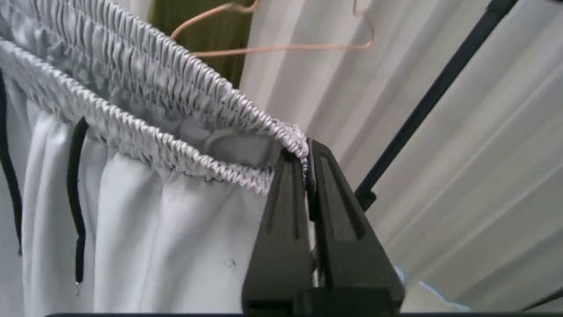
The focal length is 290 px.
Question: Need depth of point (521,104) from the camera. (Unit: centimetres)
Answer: 87.9 cm

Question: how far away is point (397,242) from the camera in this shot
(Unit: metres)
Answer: 1.269 m

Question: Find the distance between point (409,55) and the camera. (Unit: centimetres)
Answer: 91.0 cm

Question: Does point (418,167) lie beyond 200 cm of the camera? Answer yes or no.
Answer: no

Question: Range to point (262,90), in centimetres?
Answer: 115.6 cm

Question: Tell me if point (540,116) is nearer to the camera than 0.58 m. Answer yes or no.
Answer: no

